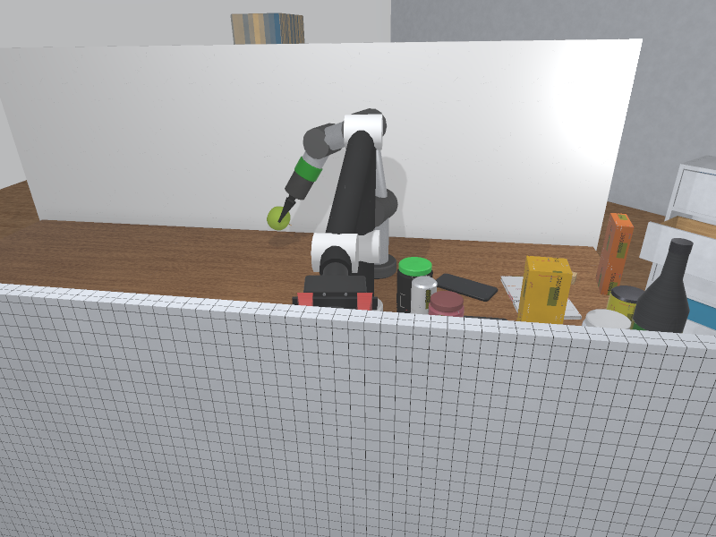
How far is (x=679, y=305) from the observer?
0.779m

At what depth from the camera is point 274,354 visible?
1.447ft

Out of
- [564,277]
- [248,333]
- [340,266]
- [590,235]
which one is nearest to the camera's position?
[248,333]

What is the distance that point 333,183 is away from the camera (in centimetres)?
154.3

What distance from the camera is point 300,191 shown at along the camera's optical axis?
1.376 meters

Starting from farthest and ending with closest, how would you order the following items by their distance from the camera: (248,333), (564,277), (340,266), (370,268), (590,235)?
(590,235) > (370,268) > (564,277) > (340,266) > (248,333)

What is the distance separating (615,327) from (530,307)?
151 mm

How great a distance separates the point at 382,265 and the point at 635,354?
3.117 ft

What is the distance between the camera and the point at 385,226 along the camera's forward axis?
1.281 meters

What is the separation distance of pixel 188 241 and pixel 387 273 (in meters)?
0.696

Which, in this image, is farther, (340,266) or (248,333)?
(340,266)

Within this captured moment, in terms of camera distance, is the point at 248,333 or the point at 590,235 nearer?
the point at 248,333

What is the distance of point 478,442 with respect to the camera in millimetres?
446

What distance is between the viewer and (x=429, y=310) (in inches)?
38.77

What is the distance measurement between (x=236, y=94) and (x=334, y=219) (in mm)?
779

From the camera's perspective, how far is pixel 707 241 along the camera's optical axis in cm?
166.3

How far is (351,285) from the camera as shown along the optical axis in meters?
0.773

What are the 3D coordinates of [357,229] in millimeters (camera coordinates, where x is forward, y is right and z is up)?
(1040, -1, 84)

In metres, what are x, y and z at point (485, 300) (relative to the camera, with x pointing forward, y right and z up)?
(1.197, 0.316, -0.079)

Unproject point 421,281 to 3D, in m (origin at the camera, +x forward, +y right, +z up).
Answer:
(1.014, 0.134, -0.027)

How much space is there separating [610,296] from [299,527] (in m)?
0.795

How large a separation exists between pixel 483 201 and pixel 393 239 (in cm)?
30.5
